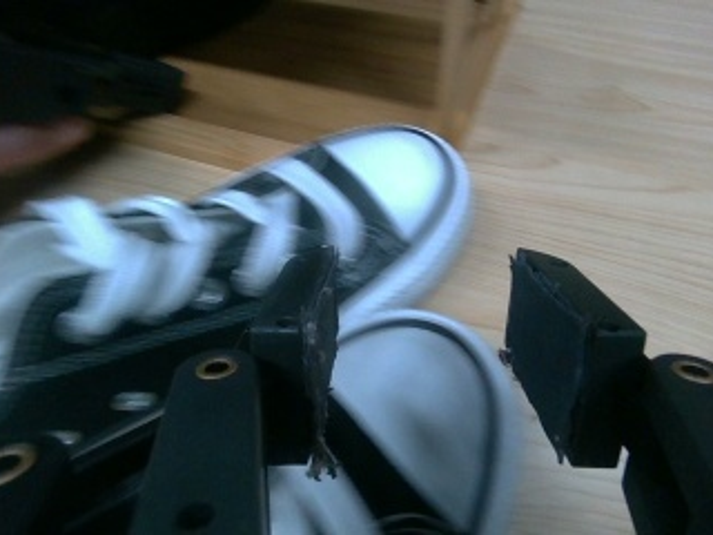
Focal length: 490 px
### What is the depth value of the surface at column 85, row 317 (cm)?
Roughly 13.4 cm.

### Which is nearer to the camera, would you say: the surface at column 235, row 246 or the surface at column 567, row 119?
Pretty sure it's the surface at column 235, row 246.

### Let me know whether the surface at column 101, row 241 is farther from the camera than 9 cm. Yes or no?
Yes.

